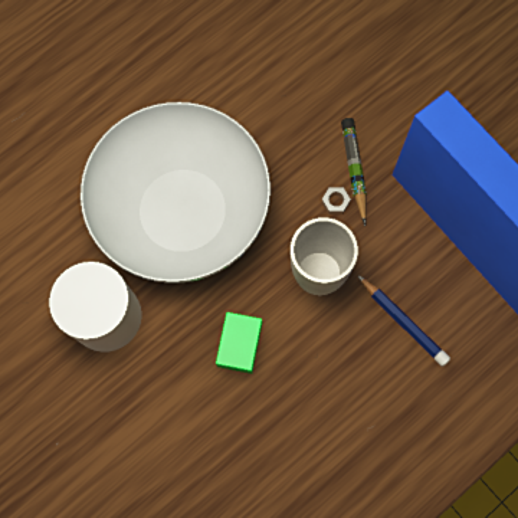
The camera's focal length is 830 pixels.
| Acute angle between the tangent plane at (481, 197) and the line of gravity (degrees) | 1 |
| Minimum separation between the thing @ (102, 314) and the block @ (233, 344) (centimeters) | 6.5 |
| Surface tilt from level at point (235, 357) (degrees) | 0 |
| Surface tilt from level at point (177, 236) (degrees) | 0 |
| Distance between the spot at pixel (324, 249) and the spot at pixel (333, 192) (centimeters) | 4.9 |
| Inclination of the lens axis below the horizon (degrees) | 75 |
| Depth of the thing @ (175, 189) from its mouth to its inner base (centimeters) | 4.9 |
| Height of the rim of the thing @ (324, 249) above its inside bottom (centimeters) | 6.7 |
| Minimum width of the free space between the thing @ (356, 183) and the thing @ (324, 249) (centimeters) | 3.4 |
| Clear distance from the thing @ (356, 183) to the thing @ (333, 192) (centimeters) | 0.4 |
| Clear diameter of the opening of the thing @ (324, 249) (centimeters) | 4.3 |
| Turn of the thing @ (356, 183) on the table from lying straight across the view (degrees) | 83 |
